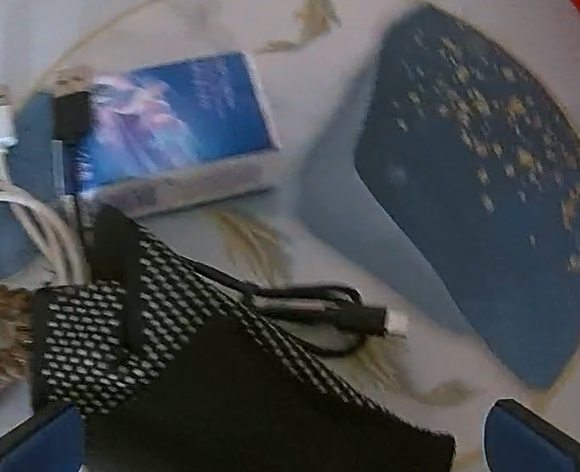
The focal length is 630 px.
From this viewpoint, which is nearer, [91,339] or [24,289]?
[91,339]

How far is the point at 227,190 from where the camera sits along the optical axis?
22.0 cm

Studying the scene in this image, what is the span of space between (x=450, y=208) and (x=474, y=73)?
0.08 meters

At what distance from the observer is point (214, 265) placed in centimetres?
21.4

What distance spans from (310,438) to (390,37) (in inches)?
7.51

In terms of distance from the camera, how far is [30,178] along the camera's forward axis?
232mm

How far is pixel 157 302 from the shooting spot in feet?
0.58

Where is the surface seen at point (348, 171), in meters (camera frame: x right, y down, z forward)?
(0.022, -0.024, 0.237)

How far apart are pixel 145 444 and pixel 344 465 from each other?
0.172ft

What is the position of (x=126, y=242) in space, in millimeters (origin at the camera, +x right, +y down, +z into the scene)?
(-49, 2, 185)

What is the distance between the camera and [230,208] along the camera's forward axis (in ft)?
0.74

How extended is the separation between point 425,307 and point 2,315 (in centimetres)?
13.9

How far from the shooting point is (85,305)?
176 mm

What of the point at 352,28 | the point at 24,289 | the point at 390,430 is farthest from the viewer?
the point at 352,28

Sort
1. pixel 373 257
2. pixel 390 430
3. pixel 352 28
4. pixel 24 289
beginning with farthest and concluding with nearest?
pixel 352 28
pixel 373 257
pixel 24 289
pixel 390 430

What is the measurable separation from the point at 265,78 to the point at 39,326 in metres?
0.14

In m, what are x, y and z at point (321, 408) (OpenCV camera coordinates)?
(0.009, 0.047, 0.167)

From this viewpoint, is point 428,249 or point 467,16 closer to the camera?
point 428,249

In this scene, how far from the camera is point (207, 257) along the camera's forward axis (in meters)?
0.22

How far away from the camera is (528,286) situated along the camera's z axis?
0.21 metres

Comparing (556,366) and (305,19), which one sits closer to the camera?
(556,366)

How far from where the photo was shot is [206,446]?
157 mm
